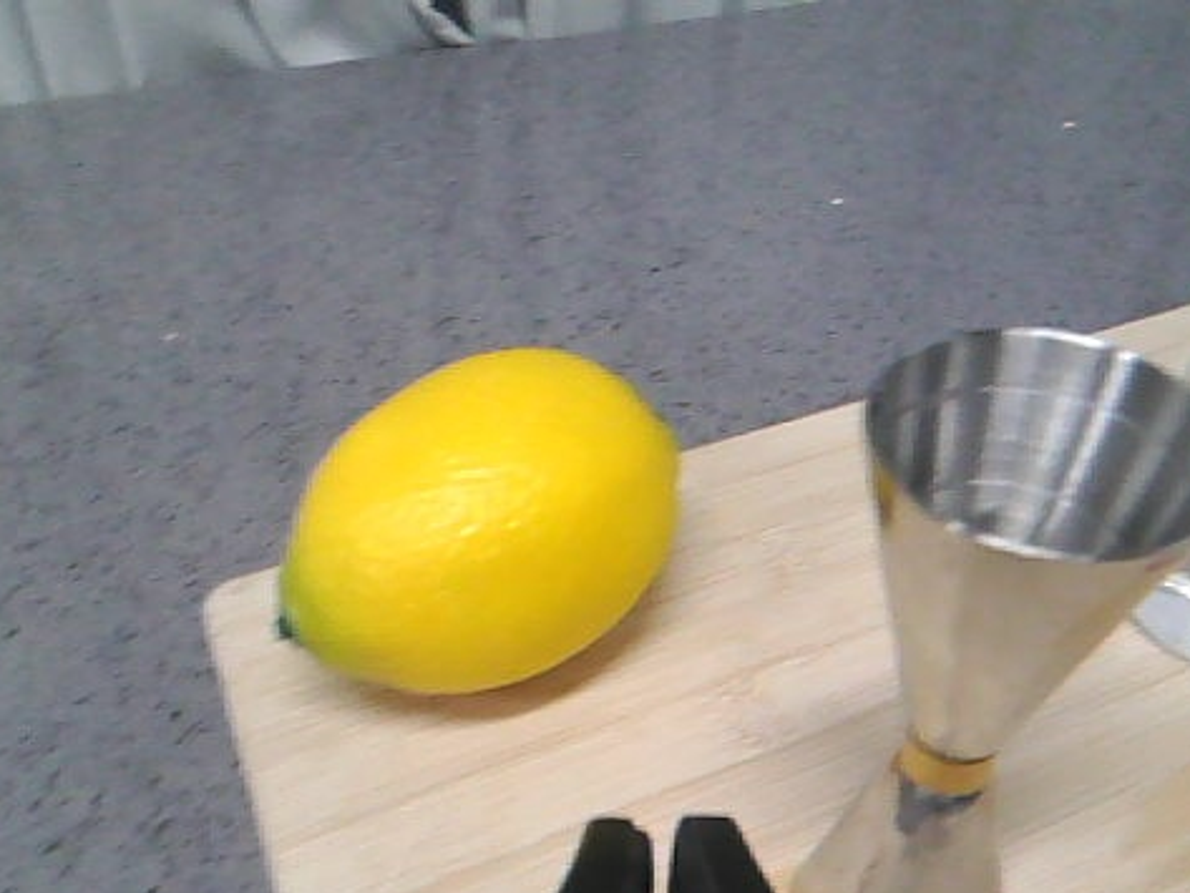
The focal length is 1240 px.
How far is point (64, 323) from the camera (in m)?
0.407
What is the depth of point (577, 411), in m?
0.248
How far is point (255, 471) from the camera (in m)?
0.355
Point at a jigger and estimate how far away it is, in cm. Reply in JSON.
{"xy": [1050, 471], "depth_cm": 17.5}
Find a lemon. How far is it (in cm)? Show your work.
Position in the image: (486, 521)
Opposite edges: (313, 653), (645, 404)
Apparent size = sqrt((645 - 313)**2 + (653 - 404)**2) = 415 px
Real size ~ 8.4 cm
Depth = focal length * real size / apparent size = 1240 * 8.4 / 415 = 25.1 cm
